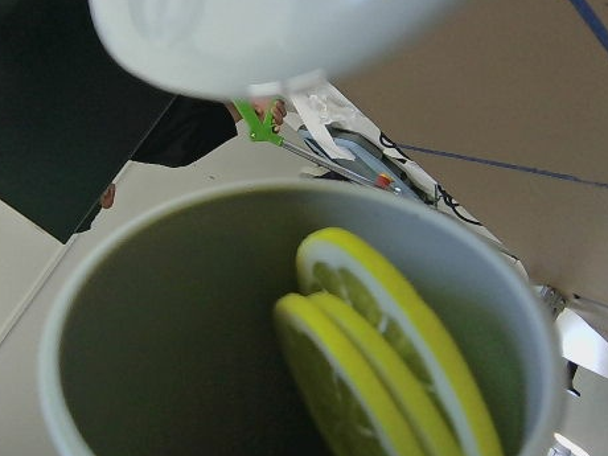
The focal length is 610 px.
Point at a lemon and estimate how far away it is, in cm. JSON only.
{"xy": [337, 263], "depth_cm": 11.3}
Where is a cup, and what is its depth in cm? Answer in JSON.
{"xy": [161, 372], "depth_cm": 12.9}
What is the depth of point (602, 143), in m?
0.51
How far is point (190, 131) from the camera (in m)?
1.61
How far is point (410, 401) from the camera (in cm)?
9.3
